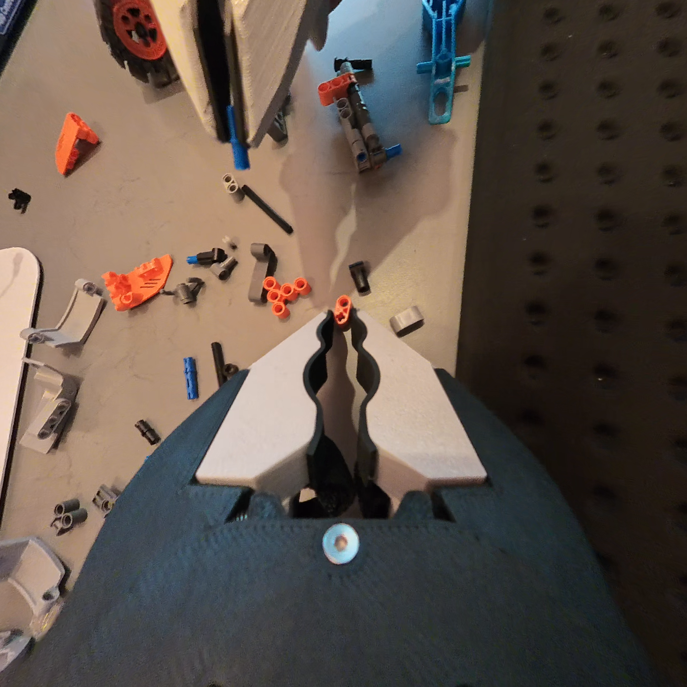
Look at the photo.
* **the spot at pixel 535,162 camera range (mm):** 130
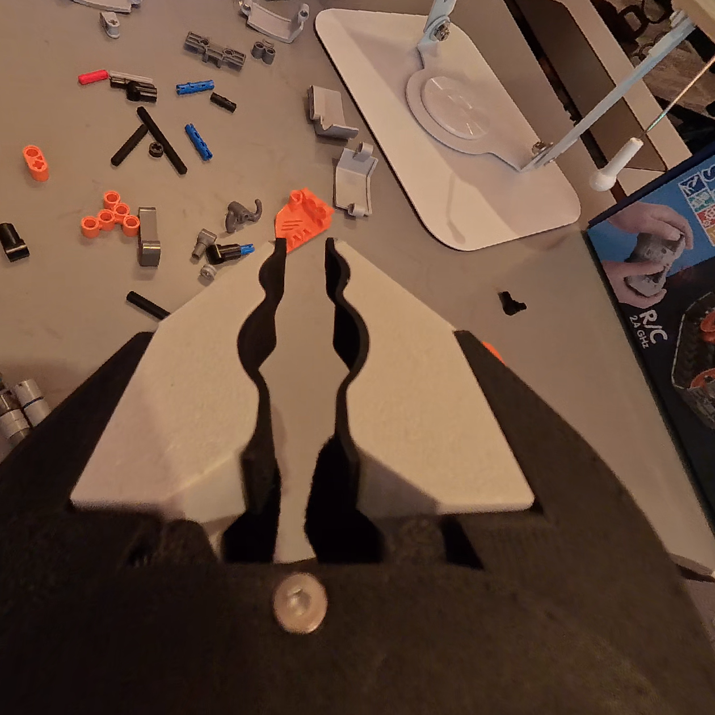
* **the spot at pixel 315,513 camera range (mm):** 210
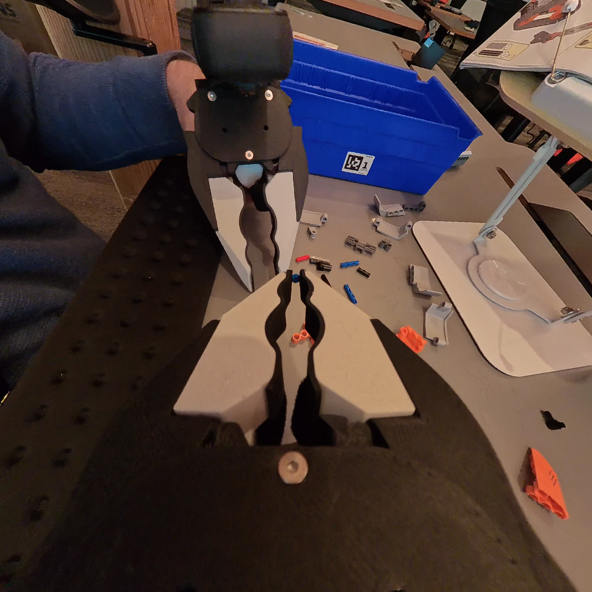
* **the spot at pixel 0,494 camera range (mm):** 128
